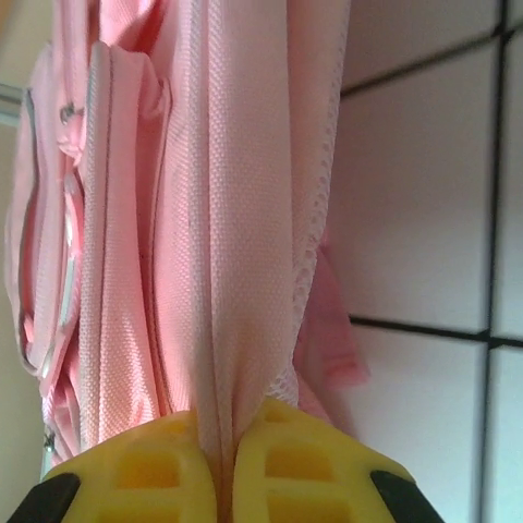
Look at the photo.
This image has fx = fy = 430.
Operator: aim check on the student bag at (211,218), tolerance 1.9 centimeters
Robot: no
